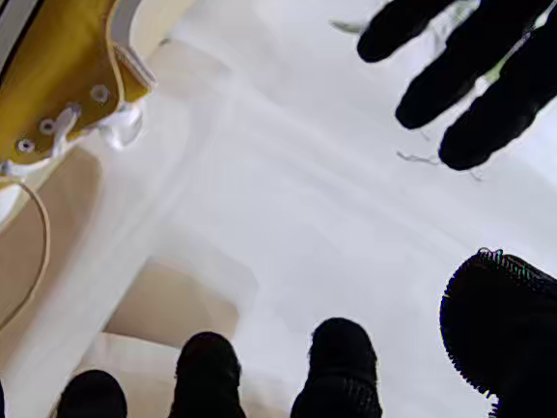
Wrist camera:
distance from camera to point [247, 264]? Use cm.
62.9 cm
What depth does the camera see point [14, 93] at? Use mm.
265 mm
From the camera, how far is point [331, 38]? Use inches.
33.3 in
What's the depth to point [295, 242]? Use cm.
66.4 cm
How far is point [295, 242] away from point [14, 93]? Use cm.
44.2 cm
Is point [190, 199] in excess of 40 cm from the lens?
yes
